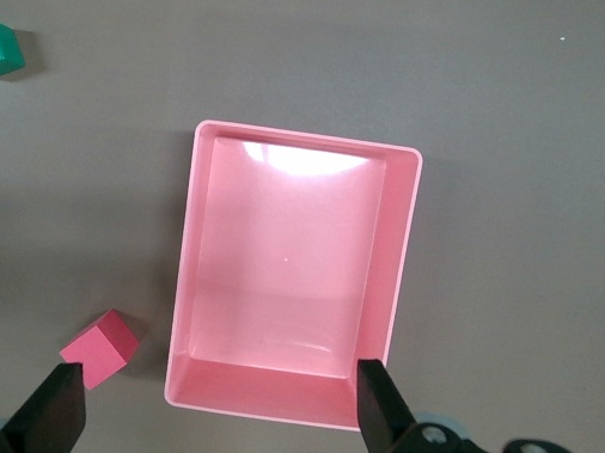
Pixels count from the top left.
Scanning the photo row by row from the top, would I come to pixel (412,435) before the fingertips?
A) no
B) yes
A
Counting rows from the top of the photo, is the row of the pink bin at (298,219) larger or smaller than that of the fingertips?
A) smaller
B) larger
A
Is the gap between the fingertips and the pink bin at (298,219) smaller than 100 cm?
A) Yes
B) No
A
